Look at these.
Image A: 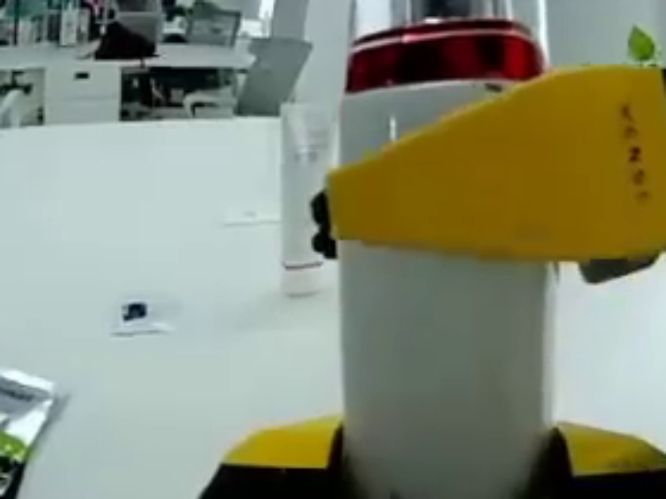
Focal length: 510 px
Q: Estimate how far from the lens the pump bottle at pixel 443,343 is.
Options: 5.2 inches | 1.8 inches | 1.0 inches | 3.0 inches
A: 3.0 inches
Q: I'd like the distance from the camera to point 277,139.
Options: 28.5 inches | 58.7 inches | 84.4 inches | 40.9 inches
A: 40.9 inches
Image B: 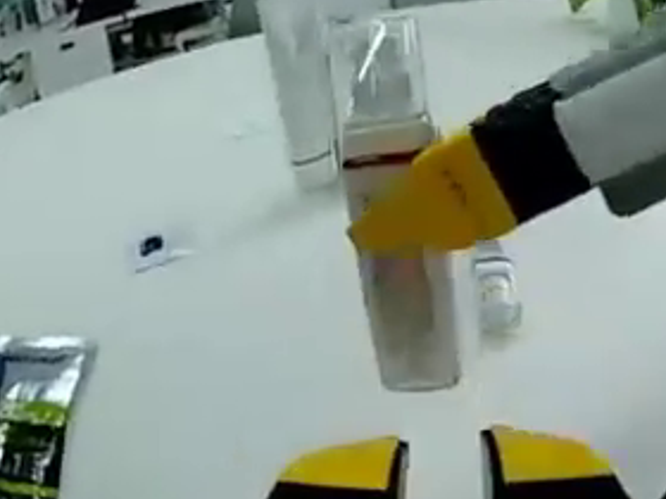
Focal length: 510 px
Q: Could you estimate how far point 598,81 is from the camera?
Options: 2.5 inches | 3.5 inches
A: 3.5 inches
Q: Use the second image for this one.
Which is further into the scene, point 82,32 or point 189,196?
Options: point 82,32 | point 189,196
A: point 82,32
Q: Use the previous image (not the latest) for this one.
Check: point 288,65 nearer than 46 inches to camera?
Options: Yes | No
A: No
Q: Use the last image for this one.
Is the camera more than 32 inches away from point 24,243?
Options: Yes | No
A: No
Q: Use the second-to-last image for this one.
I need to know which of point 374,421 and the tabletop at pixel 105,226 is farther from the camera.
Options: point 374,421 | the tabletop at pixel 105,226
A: the tabletop at pixel 105,226
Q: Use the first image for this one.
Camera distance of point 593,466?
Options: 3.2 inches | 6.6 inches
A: 3.2 inches
